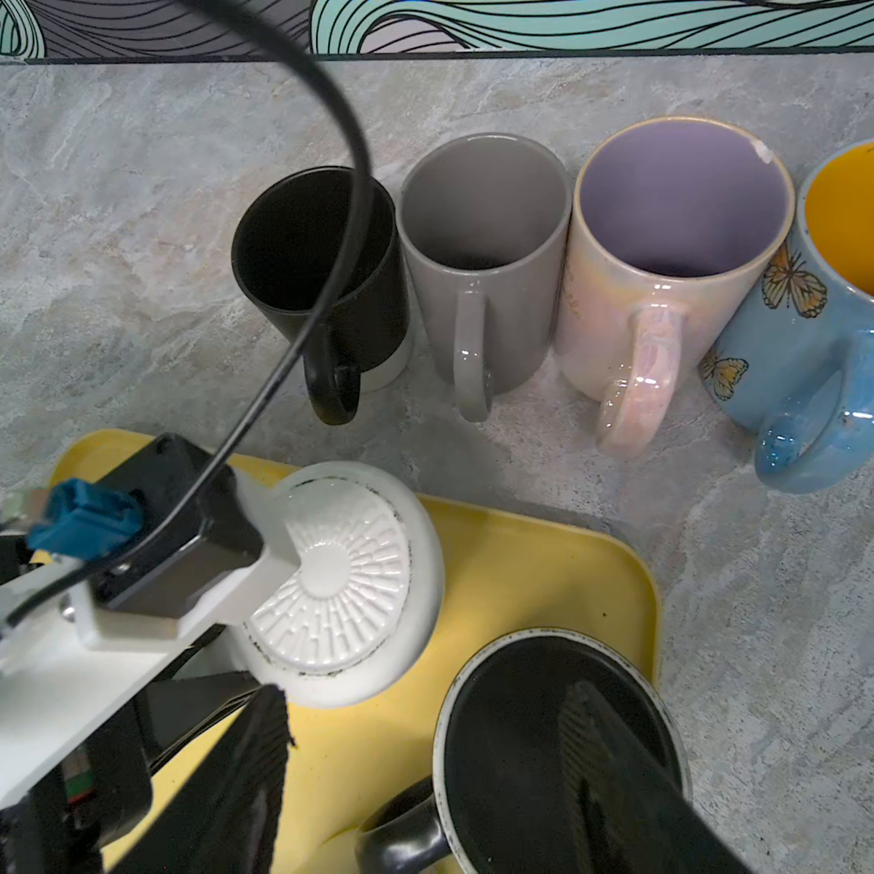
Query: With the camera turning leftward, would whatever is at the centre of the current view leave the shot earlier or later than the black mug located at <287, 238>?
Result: earlier
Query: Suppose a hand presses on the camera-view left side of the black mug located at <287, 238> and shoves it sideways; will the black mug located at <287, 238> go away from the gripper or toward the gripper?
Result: toward the gripper
